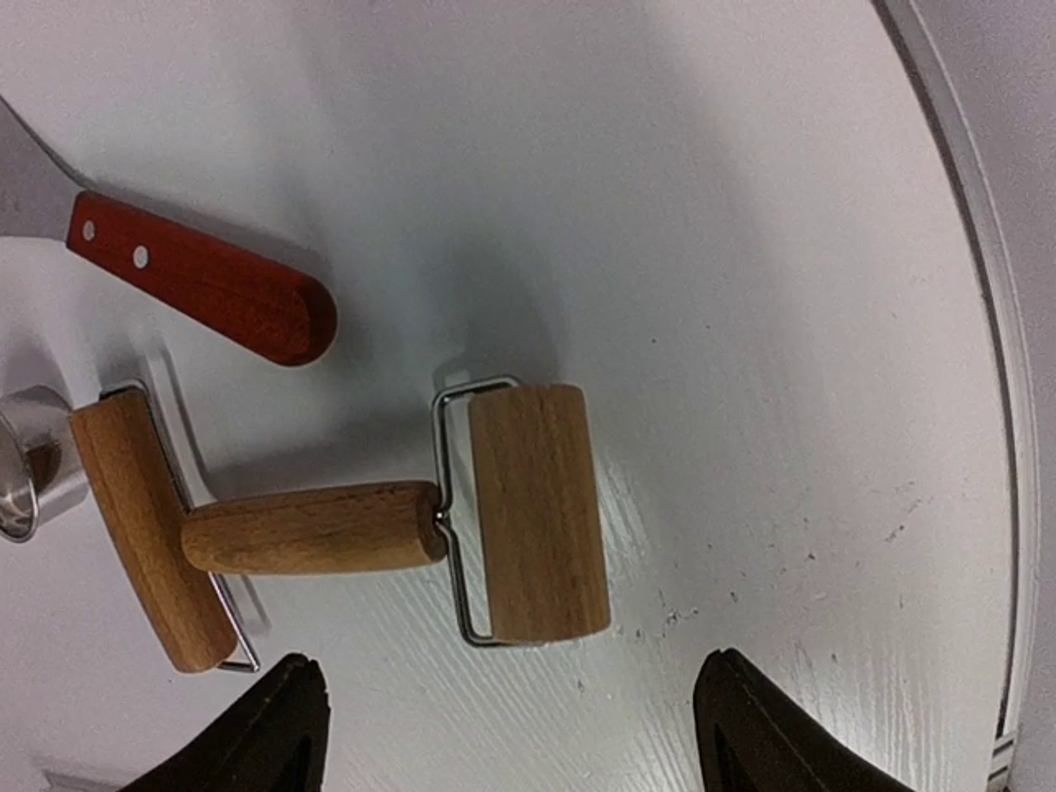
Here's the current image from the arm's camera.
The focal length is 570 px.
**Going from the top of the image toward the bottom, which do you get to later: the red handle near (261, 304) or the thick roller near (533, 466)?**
the thick roller

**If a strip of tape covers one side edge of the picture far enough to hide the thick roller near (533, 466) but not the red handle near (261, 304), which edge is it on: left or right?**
right

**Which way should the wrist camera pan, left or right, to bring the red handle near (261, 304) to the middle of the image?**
left

